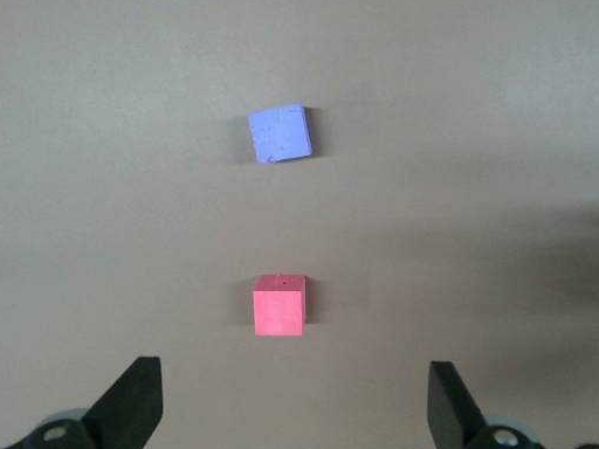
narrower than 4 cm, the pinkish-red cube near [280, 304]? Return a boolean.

False

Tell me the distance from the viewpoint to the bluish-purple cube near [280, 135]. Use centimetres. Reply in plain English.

The image puts the bluish-purple cube near [280, 135] at a depth of 52.1 cm.

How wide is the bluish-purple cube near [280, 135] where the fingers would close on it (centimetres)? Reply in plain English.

The bluish-purple cube near [280, 135] is roughly 6.5 cm across.

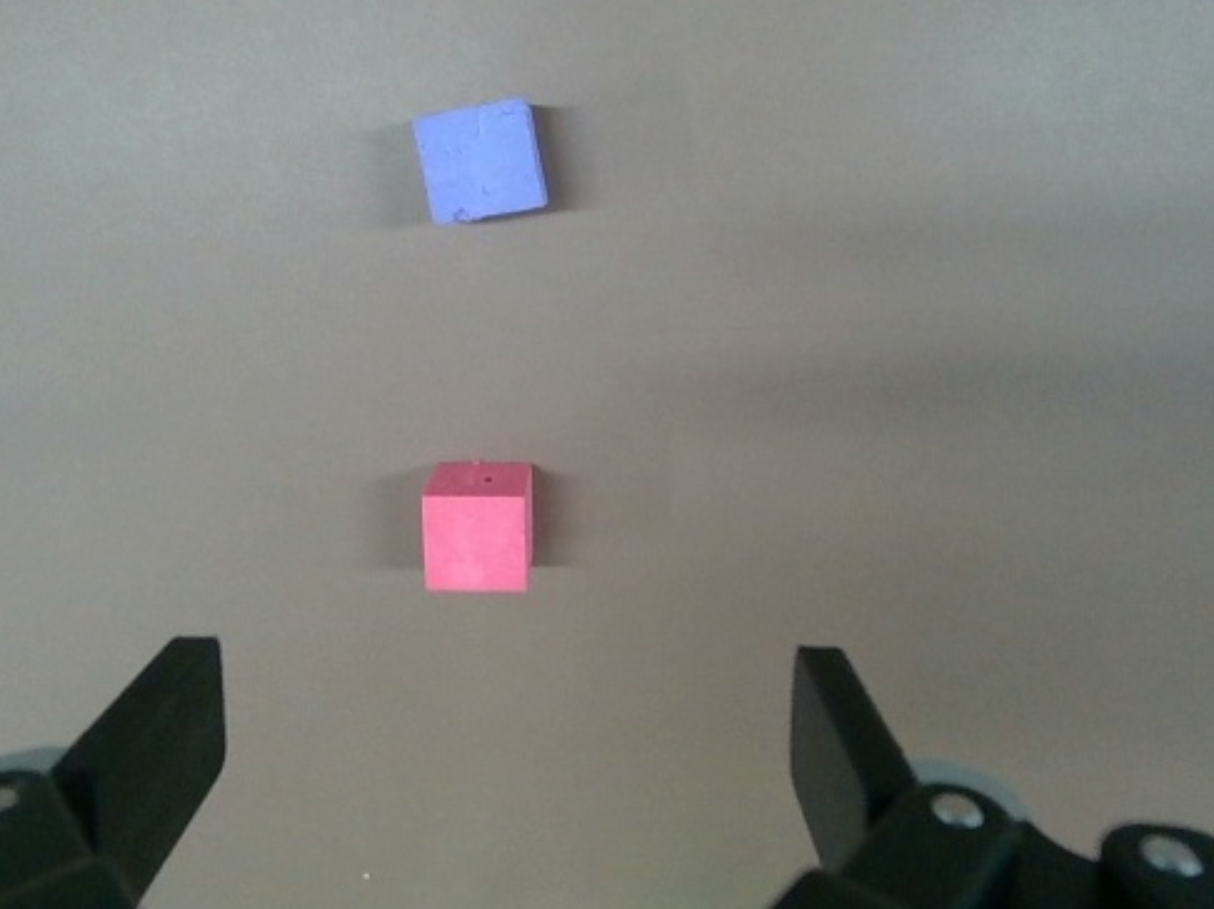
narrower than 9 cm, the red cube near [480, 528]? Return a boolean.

True

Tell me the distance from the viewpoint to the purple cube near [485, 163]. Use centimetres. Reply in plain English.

The image puts the purple cube near [485, 163] at a depth of 52.3 cm.

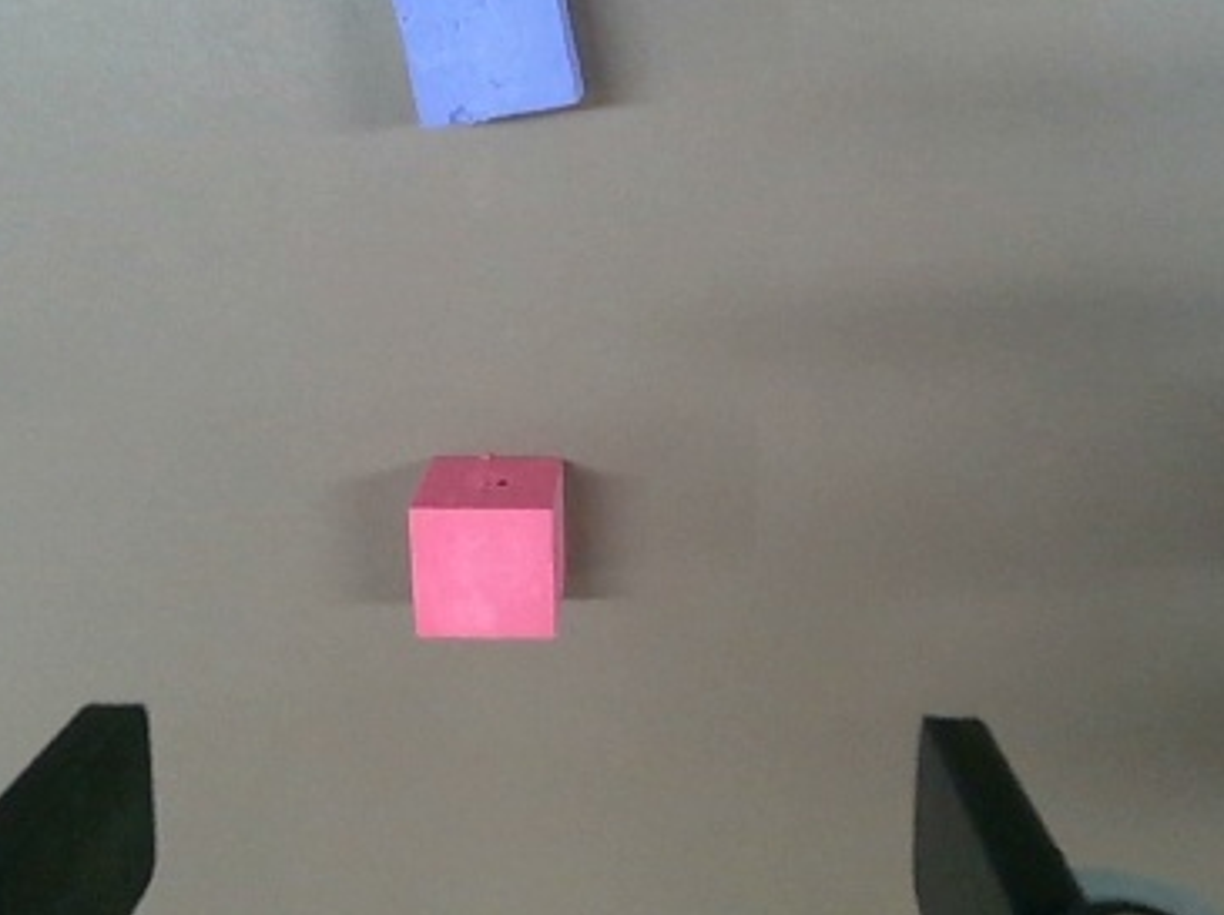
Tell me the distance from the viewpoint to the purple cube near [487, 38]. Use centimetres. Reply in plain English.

The image puts the purple cube near [487, 38] at a depth of 49.4 cm.

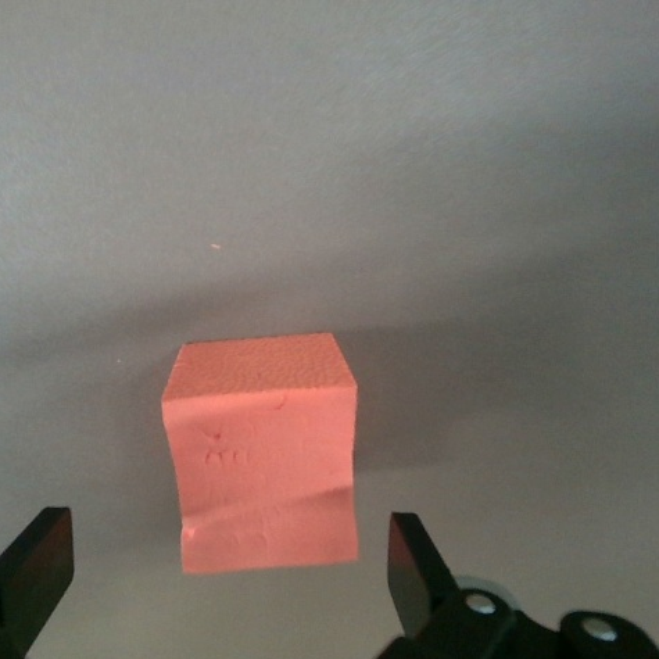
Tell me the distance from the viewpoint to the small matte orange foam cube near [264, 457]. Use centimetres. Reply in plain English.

The image puts the small matte orange foam cube near [264, 457] at a depth of 16.5 cm.

